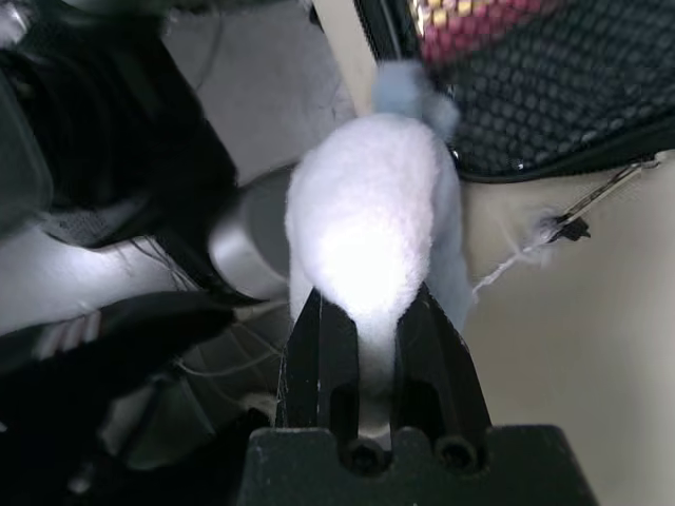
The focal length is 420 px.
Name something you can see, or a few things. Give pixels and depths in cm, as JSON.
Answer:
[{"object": "white fuzzy blob", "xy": [370, 227], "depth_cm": 9.9}]

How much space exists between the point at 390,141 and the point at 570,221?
6.0cm

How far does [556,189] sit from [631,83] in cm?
3.1

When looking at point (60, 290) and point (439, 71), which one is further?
point (60, 290)

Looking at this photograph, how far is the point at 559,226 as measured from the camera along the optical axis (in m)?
0.121

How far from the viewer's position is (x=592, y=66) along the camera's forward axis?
105 millimetres

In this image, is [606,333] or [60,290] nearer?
[606,333]

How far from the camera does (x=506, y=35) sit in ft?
0.358

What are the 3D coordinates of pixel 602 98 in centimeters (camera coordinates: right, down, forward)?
(7.0, -4.0, 10.6)

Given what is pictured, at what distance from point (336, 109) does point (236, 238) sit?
0.664 meters

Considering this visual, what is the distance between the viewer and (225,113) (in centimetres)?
94.9

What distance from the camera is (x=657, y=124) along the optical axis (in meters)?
0.105

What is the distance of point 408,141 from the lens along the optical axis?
4.16 inches

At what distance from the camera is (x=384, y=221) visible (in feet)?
0.324

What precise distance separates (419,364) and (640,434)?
0.311ft

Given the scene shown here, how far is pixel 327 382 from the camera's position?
0.269 ft

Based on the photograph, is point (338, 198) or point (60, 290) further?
point (60, 290)

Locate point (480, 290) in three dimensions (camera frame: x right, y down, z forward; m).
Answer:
(0.047, 0.012, 0.132)
